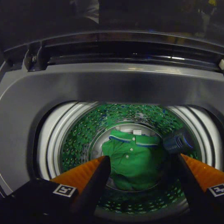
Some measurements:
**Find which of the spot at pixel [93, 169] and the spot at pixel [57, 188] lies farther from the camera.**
the spot at pixel [93, 169]

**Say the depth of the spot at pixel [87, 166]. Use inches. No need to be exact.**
5 inches

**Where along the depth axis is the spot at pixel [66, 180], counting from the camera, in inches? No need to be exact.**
4 inches

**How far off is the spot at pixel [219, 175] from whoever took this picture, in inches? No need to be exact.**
3 inches

